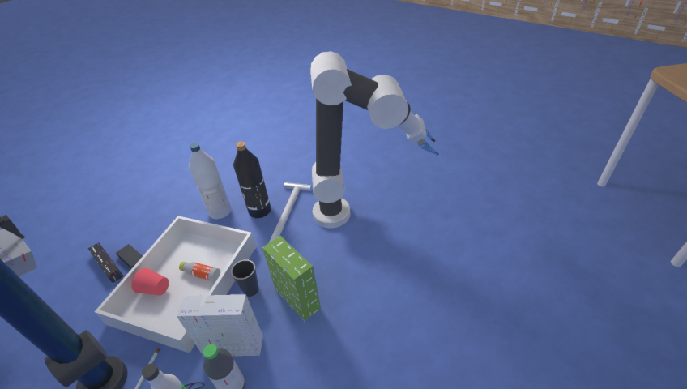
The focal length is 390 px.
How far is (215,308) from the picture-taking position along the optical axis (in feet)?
3.117

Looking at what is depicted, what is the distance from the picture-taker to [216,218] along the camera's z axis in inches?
58.31

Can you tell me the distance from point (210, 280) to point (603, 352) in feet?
3.767

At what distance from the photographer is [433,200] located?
148.5 cm

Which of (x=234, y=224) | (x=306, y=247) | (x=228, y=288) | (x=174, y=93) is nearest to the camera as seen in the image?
(x=228, y=288)

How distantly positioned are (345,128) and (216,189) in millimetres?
736

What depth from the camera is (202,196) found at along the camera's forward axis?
55.74 inches

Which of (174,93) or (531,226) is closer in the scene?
(531,226)

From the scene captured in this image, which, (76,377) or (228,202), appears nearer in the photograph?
(76,377)

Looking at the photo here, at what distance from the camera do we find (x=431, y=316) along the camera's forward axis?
1.135 metres

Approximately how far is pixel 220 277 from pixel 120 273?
0.382m

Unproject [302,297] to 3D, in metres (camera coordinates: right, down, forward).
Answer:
(-0.113, 0.283, 1.075)

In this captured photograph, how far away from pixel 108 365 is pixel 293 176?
0.909m

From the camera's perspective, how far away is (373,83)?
41.75 inches

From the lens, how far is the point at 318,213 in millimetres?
1423

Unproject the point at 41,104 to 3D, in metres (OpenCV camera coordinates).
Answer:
(-1.749, -0.519, 2.257)

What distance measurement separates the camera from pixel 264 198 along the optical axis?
4.699 feet
